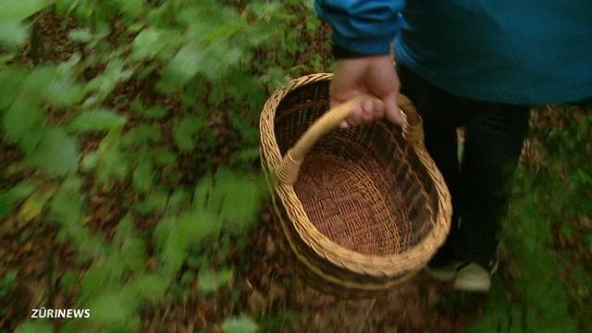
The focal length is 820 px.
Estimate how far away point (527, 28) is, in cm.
183.9
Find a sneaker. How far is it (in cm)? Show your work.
Position in the image: (474, 278)
Edges: (454, 281), (494, 271)
Apparent size = sqrt((494 - 454)^2 + (281 - 271)^2) = 41 px
Actual size ≈ 12.0 cm
Distance from the camera = focal length * actual size / apparent size = 820 * 12.0 / 41 = 240.0 cm
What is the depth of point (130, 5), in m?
2.04
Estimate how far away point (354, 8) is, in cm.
177.4
